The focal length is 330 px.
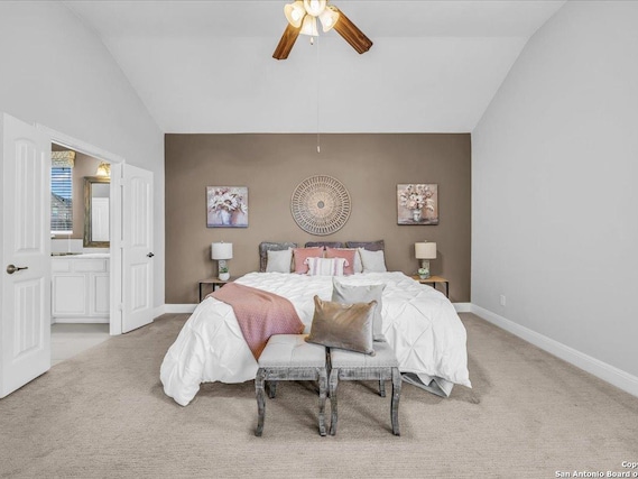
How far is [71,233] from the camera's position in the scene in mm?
5087

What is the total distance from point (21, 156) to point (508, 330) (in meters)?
5.11

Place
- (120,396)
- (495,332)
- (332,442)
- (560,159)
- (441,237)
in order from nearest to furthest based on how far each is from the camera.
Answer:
(332,442) → (120,396) → (560,159) → (495,332) → (441,237)

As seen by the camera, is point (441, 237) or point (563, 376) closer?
point (563, 376)

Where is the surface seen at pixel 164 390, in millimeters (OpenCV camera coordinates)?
(-1157, 1136, 2527)

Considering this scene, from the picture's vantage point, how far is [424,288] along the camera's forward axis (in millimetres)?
3087

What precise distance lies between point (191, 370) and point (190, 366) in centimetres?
3

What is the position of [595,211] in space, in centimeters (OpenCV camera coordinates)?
(234, -24, 276)

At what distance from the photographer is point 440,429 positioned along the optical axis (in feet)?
6.60

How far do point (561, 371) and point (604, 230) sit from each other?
1243 mm

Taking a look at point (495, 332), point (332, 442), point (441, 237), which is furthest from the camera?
point (441, 237)

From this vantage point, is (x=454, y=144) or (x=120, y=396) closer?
(x=120, y=396)

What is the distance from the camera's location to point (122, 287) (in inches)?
160

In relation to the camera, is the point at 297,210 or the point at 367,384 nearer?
the point at 367,384

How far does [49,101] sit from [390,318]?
3.54 m

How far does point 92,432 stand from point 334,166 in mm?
4109

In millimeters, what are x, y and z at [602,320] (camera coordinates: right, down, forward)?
(2340, 665, 2692)

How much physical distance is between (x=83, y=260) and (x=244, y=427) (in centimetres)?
352

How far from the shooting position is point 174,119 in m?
4.89

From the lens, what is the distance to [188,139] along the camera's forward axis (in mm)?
5129

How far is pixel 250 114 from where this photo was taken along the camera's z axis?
4.79 m

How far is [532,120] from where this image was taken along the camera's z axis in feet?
11.7

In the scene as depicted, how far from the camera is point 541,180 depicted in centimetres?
344
